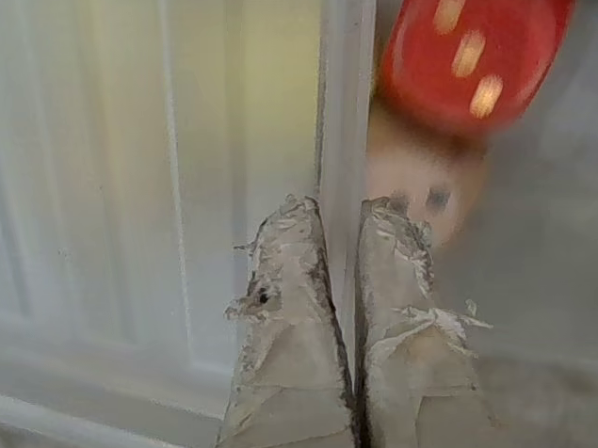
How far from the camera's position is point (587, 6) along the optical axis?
0.215 m

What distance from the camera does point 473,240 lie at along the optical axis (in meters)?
0.276

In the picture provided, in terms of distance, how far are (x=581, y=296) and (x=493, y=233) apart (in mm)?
53

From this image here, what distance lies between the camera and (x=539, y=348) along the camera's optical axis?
301 mm

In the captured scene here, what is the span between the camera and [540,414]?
32.3cm

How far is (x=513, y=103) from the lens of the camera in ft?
0.622

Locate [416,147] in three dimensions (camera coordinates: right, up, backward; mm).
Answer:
(41, 27, -214)

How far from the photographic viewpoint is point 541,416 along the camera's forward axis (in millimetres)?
323

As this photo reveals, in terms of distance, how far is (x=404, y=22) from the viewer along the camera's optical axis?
0.625ft

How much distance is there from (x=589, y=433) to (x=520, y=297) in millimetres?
98

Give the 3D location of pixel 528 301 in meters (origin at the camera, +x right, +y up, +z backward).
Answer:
(0.108, -0.037, -0.287)

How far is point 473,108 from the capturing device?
0.195 meters

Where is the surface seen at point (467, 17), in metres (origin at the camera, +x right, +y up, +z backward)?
(0.050, 0.061, -0.184)

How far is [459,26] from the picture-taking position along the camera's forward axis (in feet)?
0.610
